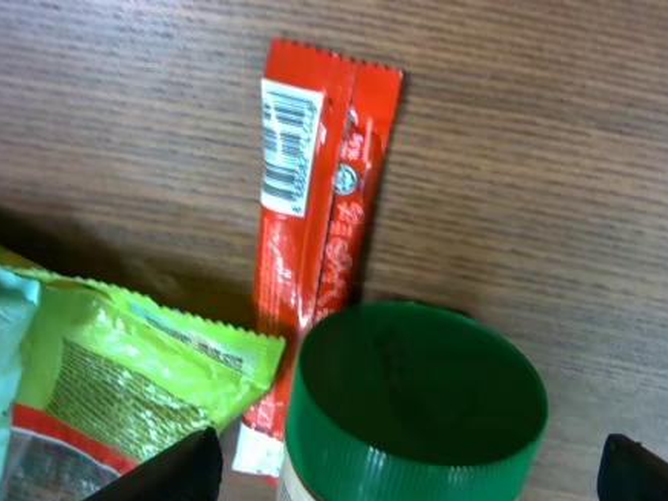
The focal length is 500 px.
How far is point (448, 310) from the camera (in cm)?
15.0
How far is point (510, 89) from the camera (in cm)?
13.1
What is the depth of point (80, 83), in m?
0.136
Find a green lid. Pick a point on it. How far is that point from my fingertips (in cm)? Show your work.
Where the fingertips would meet: pixel (407, 456), depth ≈ 9.5 cm
Green lid: pixel (419, 411), depth ≈ 11.1 cm
Ahead = object depth - fingertip depth = 11.1 - 9.5 = 1.6 cm
Right of the fingertips ≈ 0.2 cm
Down from the fingertips ≈ -0.4 cm
Distance = √(ahead² + right² + down²) = √(1.6² + 0.2² + (-0.4)²) = 1.7 cm
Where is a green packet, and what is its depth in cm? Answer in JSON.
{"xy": [143, 373], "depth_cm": 16.2}
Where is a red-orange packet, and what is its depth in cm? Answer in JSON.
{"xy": [330, 94], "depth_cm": 12.8}
